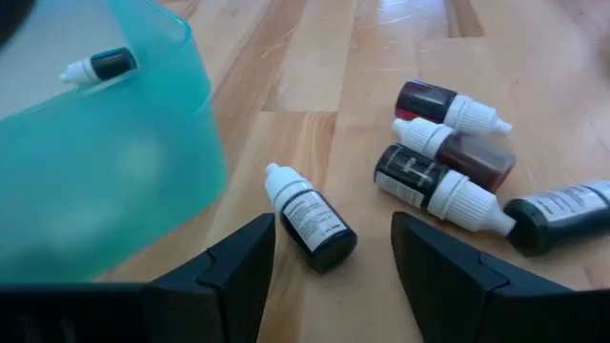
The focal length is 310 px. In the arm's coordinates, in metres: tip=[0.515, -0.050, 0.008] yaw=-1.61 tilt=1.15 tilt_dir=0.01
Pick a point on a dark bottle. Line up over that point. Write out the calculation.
Dark bottle: pixel (316, 227)
Spot straight below the gripper: (335, 228)
Gap right in the image ≈ -0.006 m
Gap up in the image ≈ -0.006 m
Image right, in the arm's axes = (cos(yaw), sin(yaw)) = (cos(-1.61), sin(-1.61)) = (-0.039, -0.999)
Image up, in the arm's axes = (-sin(yaw), cos(yaw)) = (0.999, -0.039)
Move = gap right * image right + gap up * image up = -0.006 * (-0.039, -0.999) + (-0.006) * (0.999, -0.039) = (-0.006, 0.006) m
Target = tip + move = (0.515, -0.050) + (-0.006, 0.006) = (0.509, -0.044) m
Distance to move = sqrt((-0.006)^2 + 0.006^2) = 0.008 m
Lined up before moving (within 0.02 m)? 0.008 < 0.02, so yes
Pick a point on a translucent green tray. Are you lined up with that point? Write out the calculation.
Translucent green tray: pixel (112, 165)
Spot straight below the gripper: (335, 228)
Gap right in the image ≈ -0.066 m
Gap up in the image ≈ 0.004 m
Image right, in the arm's axes = (cos(yaw), sin(yaw)) = (cos(-1.61), sin(-1.61)) = (-0.039, -0.999)
Image up, in the arm's axes = (-sin(yaw), cos(yaw)) = (0.999, -0.039)
Move = gap right * image right + gap up * image up = -0.066 * (-0.039, -0.999) + 0.004 * (0.999, -0.039) = (0.007, 0.066) m
Target = tip + move = (0.515, -0.050) + (0.007, 0.066) = (0.522, 0.016) m
Distance to move = sqrt(0.007^2 + 0.066^2) = 0.066 m
Lined up (within 0.02 m)? 0.066 >= 0.02, so no
